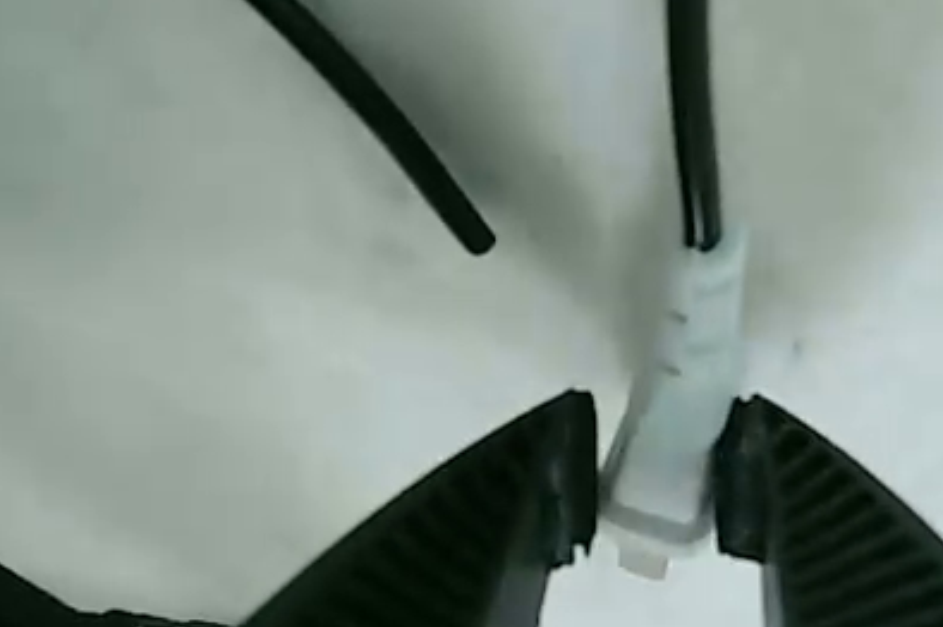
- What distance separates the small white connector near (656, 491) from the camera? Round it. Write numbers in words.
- thirteen centimetres
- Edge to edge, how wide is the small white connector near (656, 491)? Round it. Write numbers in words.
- one centimetre
